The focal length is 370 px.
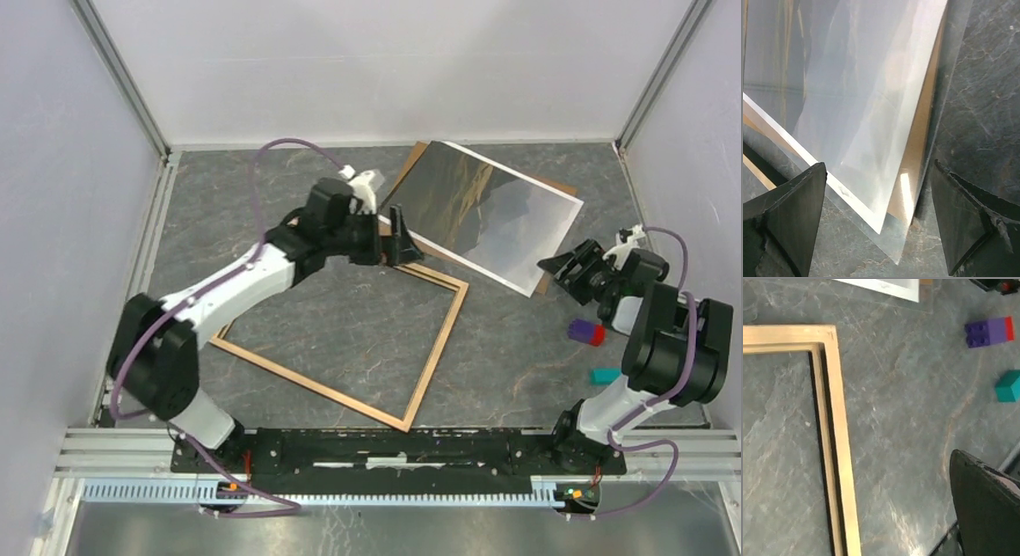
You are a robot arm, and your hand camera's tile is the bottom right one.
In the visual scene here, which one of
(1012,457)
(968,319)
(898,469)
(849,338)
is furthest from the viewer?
(1012,457)

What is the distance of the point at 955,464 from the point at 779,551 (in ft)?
0.738

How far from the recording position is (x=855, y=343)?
36.0 cm

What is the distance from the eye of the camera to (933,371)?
1.451ft

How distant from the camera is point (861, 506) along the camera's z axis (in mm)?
373

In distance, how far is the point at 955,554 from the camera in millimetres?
478

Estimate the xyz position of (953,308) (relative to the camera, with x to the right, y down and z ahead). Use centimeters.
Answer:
(8.7, -13.4, 46.4)

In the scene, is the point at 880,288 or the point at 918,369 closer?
the point at 880,288

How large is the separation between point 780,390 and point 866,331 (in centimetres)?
11.4

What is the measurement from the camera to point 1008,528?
0.328 feet

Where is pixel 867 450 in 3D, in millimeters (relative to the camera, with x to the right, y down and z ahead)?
(-15, 33, 376)

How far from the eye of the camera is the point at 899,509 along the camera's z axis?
410mm

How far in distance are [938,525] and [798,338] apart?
0.942ft

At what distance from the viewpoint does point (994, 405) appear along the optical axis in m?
0.532

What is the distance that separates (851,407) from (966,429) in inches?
7.44

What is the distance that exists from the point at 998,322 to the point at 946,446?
0.167m

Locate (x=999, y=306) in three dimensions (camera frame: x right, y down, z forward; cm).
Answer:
(16.3, -15.5, 53.2)

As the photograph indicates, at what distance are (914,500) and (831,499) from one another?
0.120 m

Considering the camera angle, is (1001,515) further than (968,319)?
No

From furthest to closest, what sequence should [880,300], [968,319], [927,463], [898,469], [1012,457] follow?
1. [1012,457]
2. [968,319]
3. [927,463]
4. [898,469]
5. [880,300]

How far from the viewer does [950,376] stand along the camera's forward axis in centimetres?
46.3

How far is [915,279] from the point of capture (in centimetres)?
40.8
